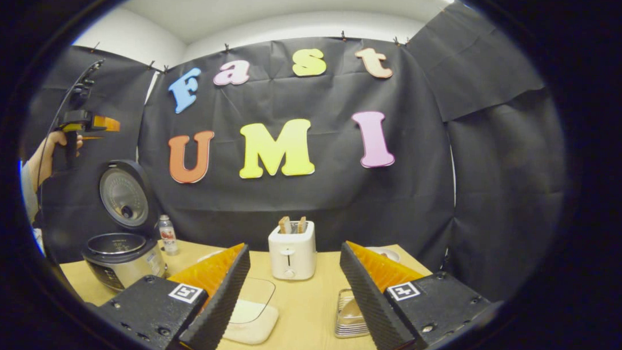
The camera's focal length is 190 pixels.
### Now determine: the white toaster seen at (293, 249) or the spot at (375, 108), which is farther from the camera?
the spot at (375, 108)

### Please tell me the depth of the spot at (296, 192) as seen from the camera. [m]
approx. 0.822 metres

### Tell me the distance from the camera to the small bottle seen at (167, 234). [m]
approx. 0.513 metres

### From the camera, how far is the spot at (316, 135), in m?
approx. 0.855 metres

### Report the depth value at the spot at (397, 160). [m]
approx. 0.819 metres

